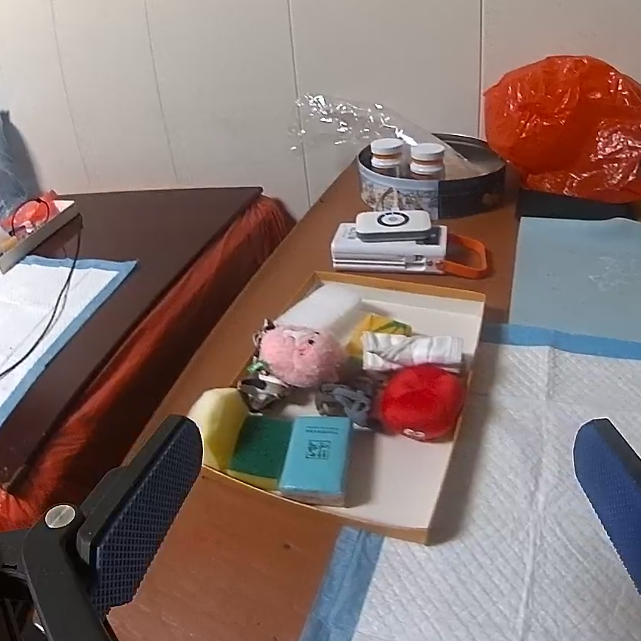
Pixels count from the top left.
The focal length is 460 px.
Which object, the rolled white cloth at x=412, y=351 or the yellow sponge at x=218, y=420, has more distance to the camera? The rolled white cloth.
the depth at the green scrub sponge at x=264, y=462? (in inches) 13.4 in.
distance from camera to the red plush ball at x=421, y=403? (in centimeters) 36.2 cm.
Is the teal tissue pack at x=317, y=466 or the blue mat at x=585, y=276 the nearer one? The teal tissue pack.
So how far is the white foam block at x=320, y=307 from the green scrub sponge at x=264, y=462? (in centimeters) 18.7 cm.
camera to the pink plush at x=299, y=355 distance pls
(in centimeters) 38.6 cm.
